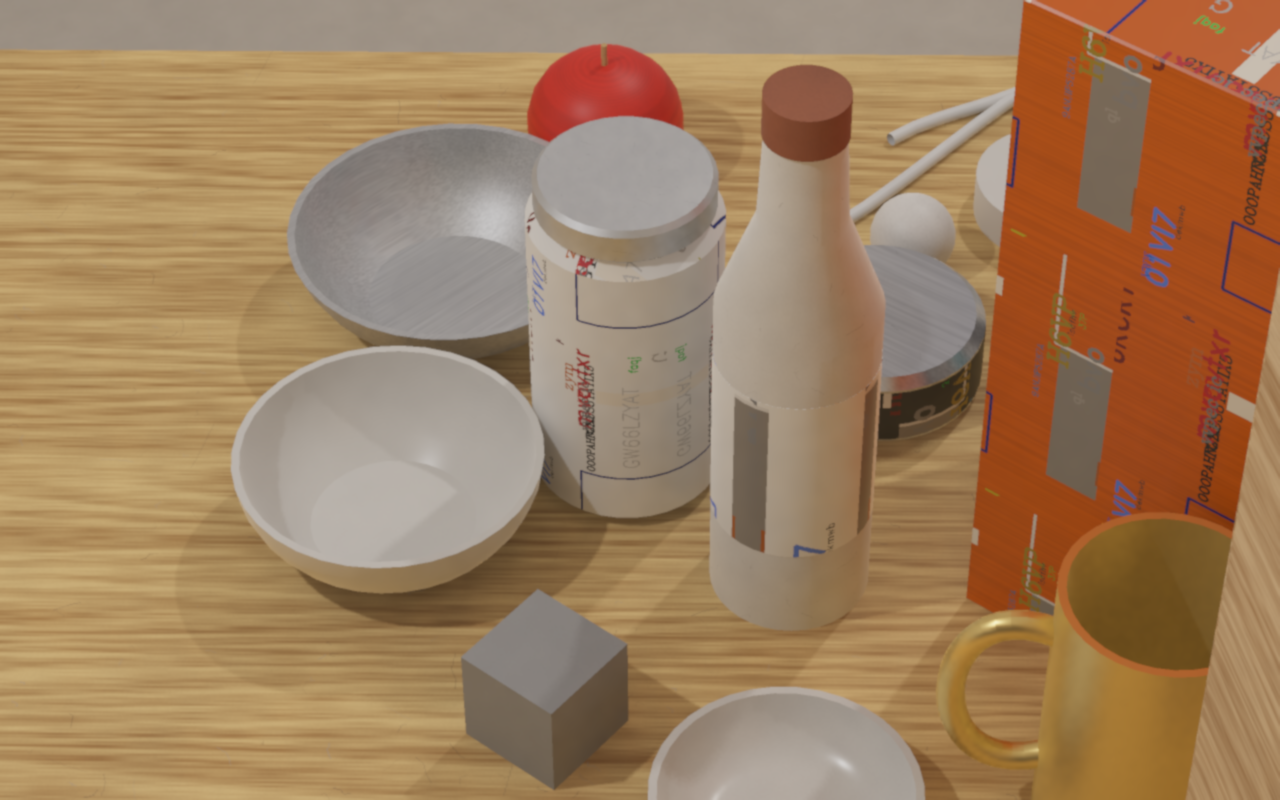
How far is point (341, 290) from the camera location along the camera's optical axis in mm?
1322

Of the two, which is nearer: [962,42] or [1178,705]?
[1178,705]

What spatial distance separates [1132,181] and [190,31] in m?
1.86

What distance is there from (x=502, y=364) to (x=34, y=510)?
0.641 feet

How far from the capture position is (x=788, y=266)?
3.593ft

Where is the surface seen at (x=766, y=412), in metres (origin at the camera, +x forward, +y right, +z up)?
(1.129, 0.044, -0.004)

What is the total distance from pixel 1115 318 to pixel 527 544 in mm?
270

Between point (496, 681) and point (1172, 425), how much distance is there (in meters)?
0.25

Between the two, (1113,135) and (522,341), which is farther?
(522,341)

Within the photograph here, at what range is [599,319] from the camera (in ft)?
3.83

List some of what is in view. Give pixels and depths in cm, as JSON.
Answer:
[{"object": "bowl", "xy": [388, 467], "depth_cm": 126.1}]

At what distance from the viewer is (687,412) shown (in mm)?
1211

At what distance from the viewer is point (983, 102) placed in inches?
55.84

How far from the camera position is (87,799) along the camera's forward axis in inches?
45.26

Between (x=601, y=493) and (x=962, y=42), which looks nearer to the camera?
(x=601, y=493)

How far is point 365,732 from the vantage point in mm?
1171

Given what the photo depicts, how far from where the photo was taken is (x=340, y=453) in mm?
1260

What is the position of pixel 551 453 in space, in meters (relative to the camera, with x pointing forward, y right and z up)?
(1.235, -0.034, -0.020)
